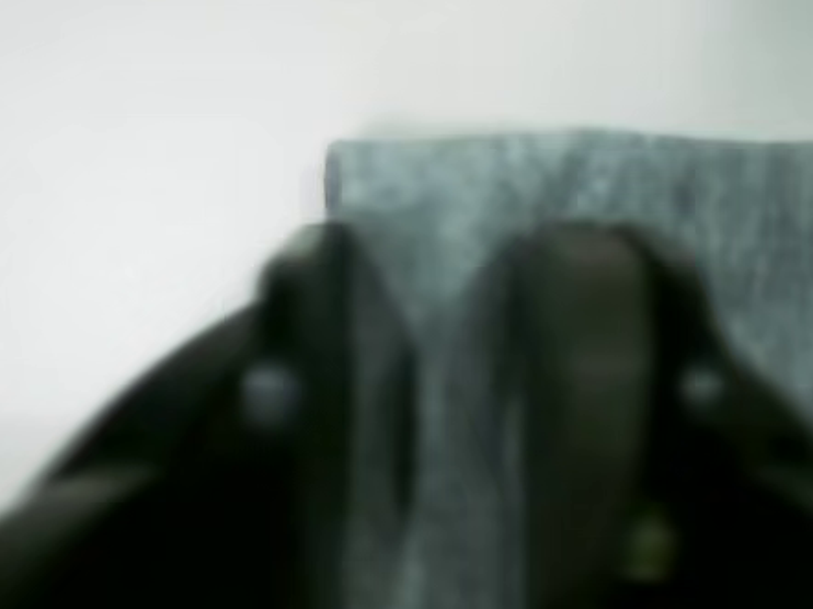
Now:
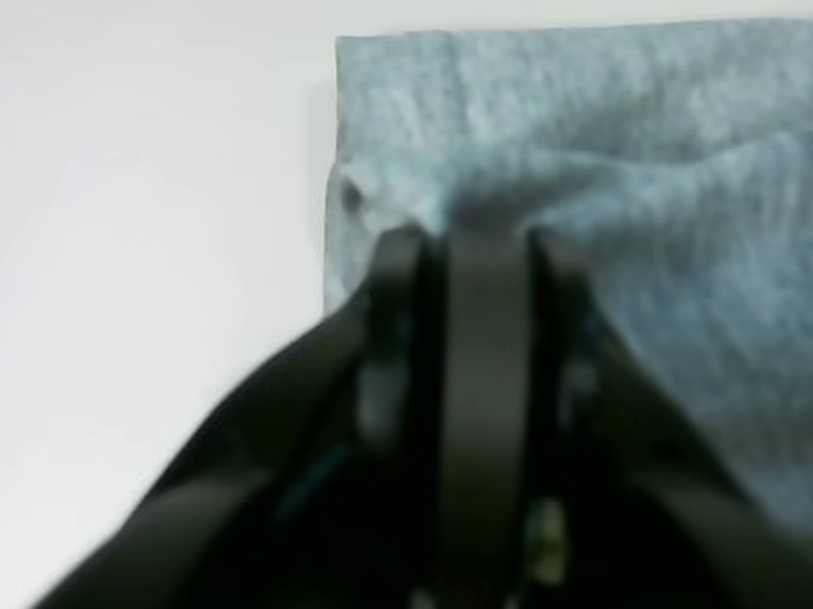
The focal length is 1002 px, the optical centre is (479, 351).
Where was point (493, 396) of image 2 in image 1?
moved
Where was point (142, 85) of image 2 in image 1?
out of view
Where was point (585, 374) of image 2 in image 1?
on the gripper
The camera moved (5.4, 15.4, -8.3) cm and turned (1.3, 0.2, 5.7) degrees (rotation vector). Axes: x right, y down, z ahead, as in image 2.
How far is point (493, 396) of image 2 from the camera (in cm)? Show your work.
Match in image 1: it moved, so can't triangulate
Estimated depth: about 9.4 cm
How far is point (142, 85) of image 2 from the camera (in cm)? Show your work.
Match in image 1: out of view, so can't triangulate
Estimated depth: about 19.3 cm
